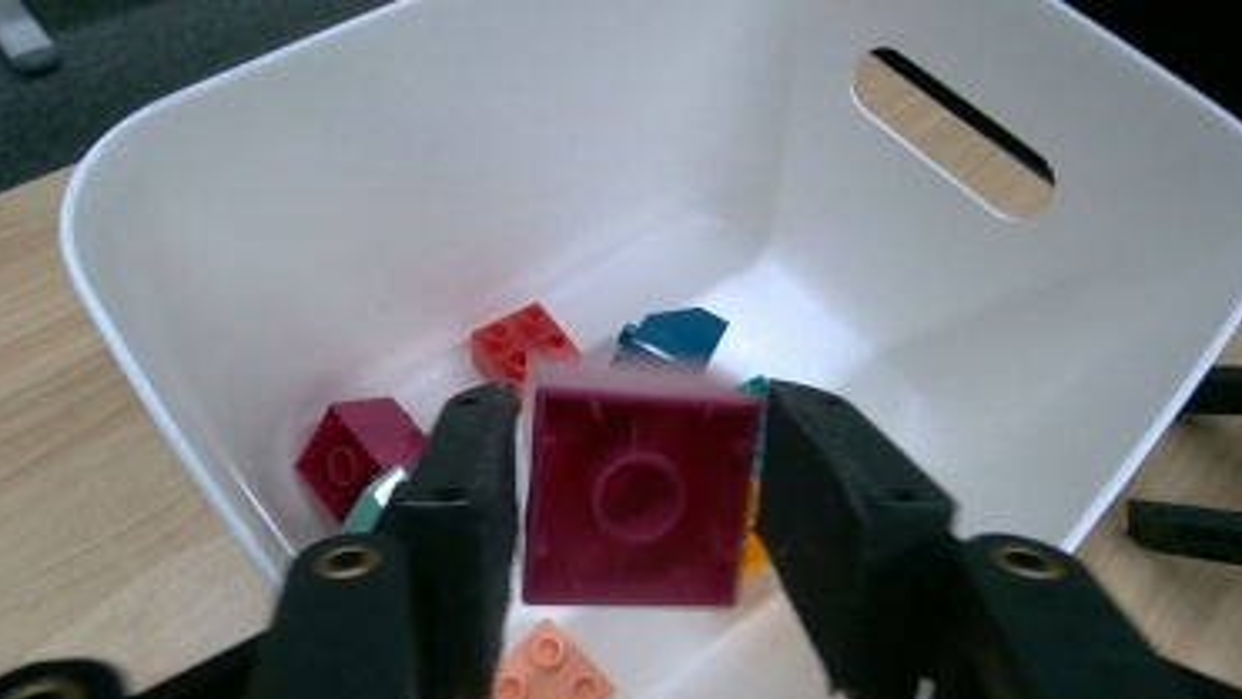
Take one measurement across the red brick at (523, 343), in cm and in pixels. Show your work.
Actual size ~ 3.6 cm
Edges: (476, 369), (559, 325)
Size in pixels = sqrt((559 - 476)**2 + (369 - 325)**2) = 94 px
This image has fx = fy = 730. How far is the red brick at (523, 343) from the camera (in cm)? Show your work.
Depth = focal length * actual size / size in pixels = 730 * 3.6 / 94 = 28.0 cm
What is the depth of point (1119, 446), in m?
0.147
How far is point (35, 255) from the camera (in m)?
0.296
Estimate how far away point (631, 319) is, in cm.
31.0
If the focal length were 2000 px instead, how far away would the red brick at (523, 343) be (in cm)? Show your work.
Depth = focal length * actual size / size in pixels = 2000 * 3.6 / 94 = 76.6 cm
